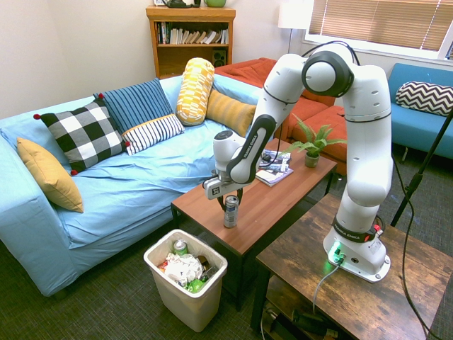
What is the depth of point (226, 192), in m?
1.10
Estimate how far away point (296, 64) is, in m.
0.74
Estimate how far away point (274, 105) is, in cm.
80.2
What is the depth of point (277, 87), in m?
0.77
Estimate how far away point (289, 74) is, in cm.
74.8
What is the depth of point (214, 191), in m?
1.07
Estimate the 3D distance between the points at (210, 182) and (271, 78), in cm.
44.2
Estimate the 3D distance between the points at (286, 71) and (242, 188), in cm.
51.9
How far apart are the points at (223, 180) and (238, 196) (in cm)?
14.1
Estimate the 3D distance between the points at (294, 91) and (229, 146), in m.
0.29
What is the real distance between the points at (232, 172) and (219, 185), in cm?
17.9
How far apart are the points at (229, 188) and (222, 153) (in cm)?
18.1
